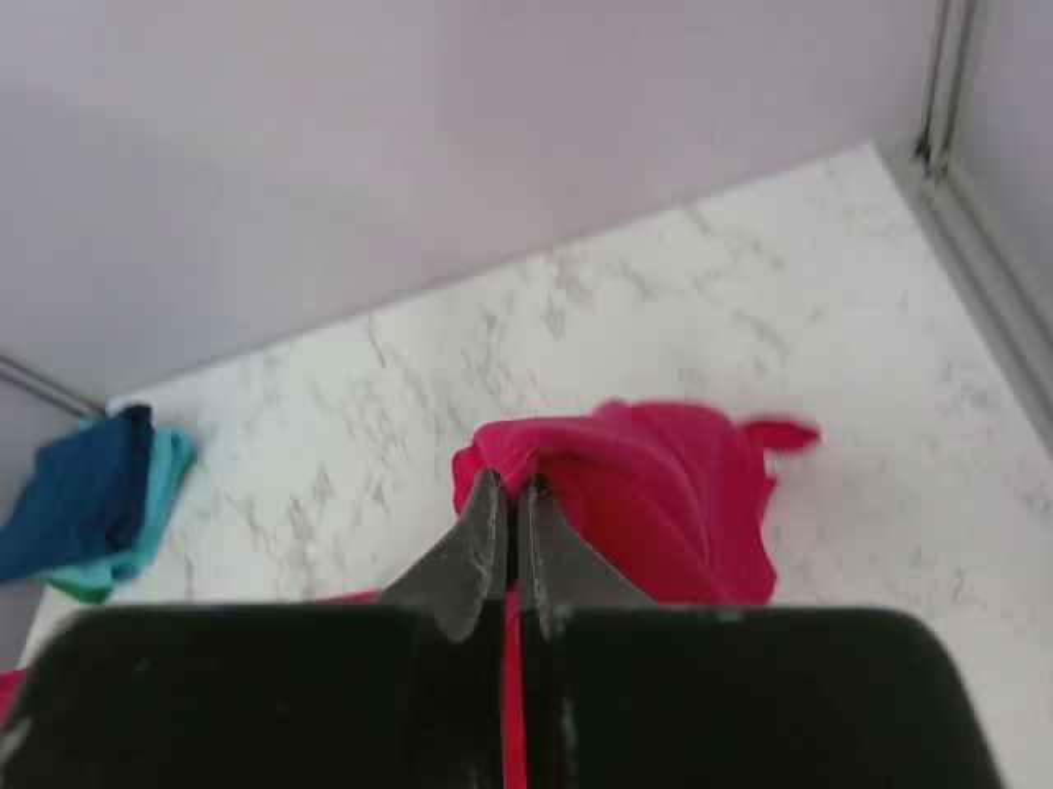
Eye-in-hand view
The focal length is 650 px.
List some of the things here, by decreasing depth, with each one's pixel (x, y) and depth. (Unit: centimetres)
- teal folded cloth: [173, 452], 81.0 cm
- green folded cloth: [88, 595], 78.0 cm
- dark blue folded cloth: [83, 502], 76.2 cm

